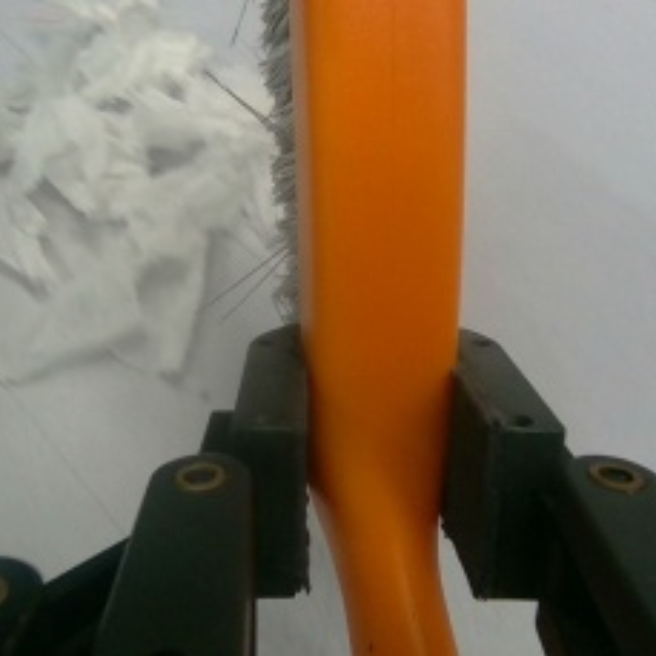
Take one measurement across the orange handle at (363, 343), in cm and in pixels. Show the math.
Actual span ≈ 2.1 cm
Endpoints: (305, 343), (454, 343)
Span in pixels = 454 - 305 = 149 px
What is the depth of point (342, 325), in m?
0.087
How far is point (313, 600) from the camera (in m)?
0.171
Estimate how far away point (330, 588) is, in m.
0.172
